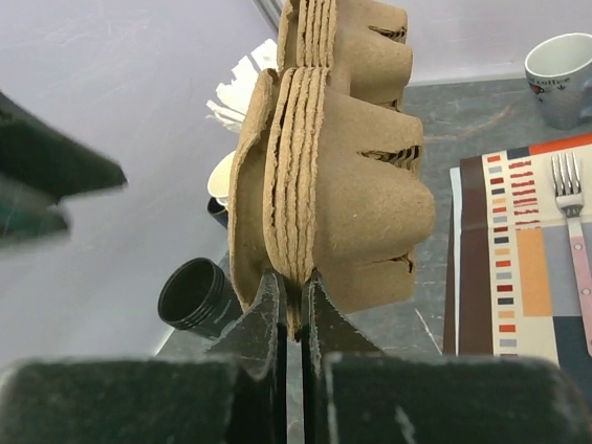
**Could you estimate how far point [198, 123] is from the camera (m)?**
0.692 meters

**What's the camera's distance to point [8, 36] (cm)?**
50.3 centimeters

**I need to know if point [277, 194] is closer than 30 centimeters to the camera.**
yes

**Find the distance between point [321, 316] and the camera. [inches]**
3.9 inches

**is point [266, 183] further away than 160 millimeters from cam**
no

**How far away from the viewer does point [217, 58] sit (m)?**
0.697 meters

